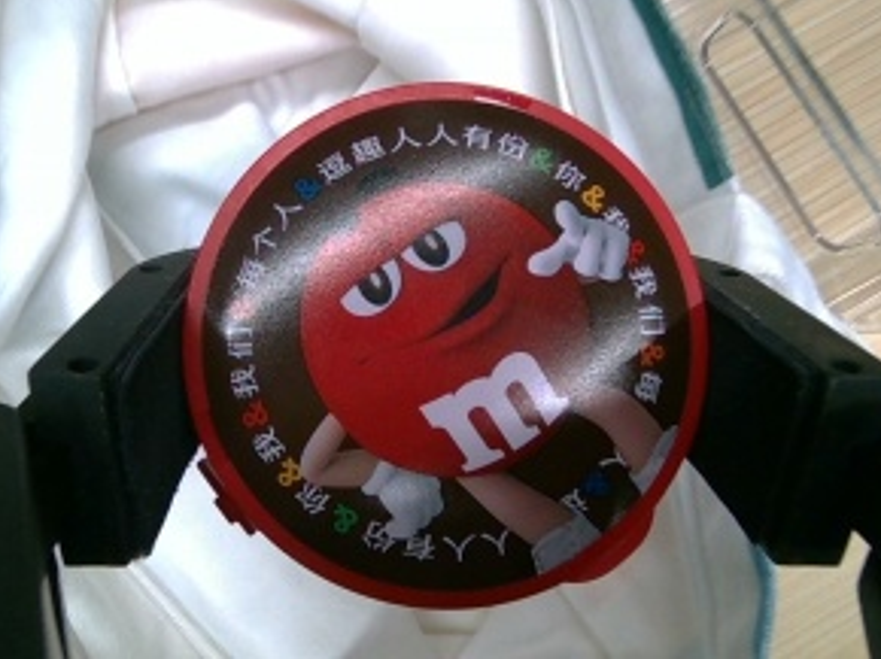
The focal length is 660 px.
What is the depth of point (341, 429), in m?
0.08
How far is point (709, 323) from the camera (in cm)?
8.7
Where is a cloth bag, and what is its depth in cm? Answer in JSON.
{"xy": [126, 53], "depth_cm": 24.0}
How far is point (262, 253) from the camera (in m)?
0.08
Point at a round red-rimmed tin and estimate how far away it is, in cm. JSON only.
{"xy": [445, 323], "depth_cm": 8.3}
